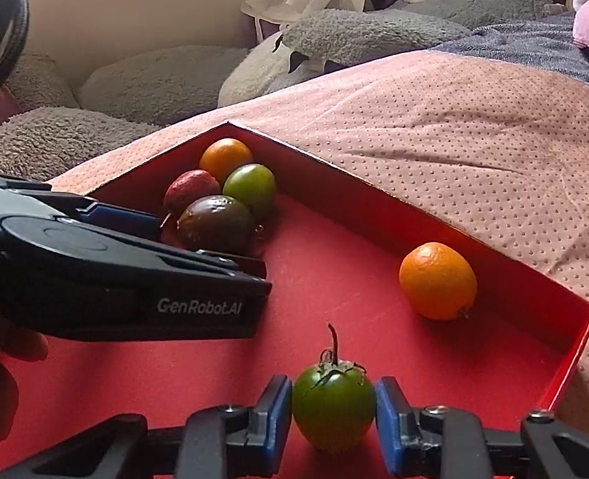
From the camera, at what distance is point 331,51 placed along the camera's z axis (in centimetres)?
73.2

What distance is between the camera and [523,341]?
0.614 feet

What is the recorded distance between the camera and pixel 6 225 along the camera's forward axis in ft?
0.31

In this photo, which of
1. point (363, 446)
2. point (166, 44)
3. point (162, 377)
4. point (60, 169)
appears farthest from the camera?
point (166, 44)

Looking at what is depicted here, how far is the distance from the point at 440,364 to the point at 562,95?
292 millimetres

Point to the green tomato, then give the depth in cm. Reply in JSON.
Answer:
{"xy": [333, 410], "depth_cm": 12.4}

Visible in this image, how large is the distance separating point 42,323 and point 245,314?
0.07 m

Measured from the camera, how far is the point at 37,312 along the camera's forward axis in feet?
0.31

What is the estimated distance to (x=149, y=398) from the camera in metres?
0.18

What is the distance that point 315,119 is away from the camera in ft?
1.10

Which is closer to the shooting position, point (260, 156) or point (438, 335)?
point (438, 335)

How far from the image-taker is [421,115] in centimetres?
32.8

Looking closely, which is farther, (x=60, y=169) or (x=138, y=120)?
(x=138, y=120)

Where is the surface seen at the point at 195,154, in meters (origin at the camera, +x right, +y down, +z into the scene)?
(-0.061, -0.052, 0.280)

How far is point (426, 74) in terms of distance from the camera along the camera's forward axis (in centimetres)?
38.4

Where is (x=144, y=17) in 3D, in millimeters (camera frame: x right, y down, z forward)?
(-378, -554, 1028)

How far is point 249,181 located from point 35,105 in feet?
2.47

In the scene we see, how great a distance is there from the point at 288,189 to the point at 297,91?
0.478 feet
